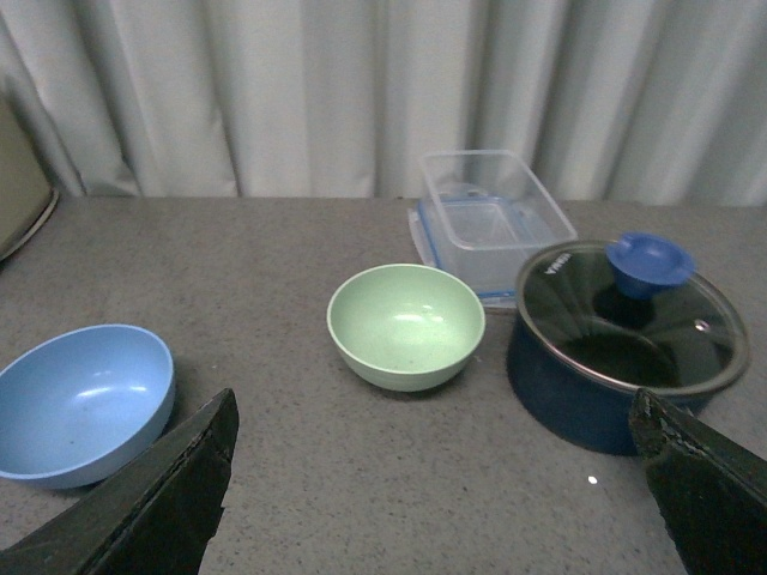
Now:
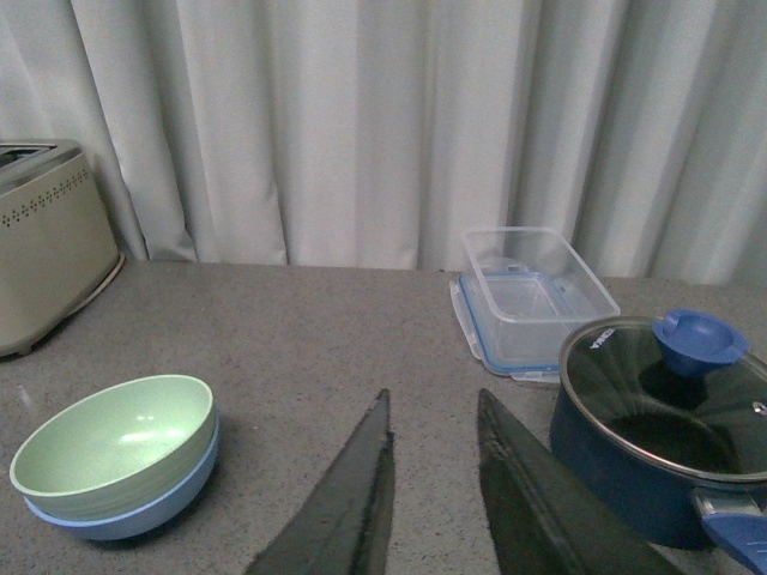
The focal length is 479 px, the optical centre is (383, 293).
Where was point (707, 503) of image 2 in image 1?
hidden
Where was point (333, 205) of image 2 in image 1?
[283, 131]
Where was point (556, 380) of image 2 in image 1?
[513, 305]
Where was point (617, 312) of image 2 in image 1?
[574, 235]
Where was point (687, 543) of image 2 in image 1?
[629, 450]
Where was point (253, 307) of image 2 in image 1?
[204, 243]
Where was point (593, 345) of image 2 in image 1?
[549, 270]
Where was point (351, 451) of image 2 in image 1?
on the gripper
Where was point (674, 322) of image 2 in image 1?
[627, 245]
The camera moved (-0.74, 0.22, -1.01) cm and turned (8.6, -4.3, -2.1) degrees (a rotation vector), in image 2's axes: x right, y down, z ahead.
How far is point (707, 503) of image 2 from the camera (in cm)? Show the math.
In image 1: hidden, so can't triangulate
Depth by eye ≈ 29.5 cm
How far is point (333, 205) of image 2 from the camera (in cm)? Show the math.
In image 1: (283, 131)
Lens distortion: small
With the camera's turn undone = (283, 131) rotated by (-8.6, 4.3, 2.1) degrees = (328, 207)
Shift in x = 328 − 333 = -5 px, too small to triangulate
Depth by eye ≈ 65.0 cm
